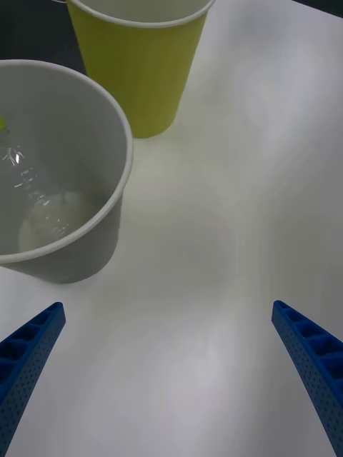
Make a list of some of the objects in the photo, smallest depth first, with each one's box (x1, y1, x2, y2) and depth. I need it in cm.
- gray paper cup: [0, 60, 133, 283], 35.1 cm
- yellow paper cup: [67, 0, 214, 138], 35.3 cm
- clear plastic bottle: [0, 117, 99, 252], 45.6 cm

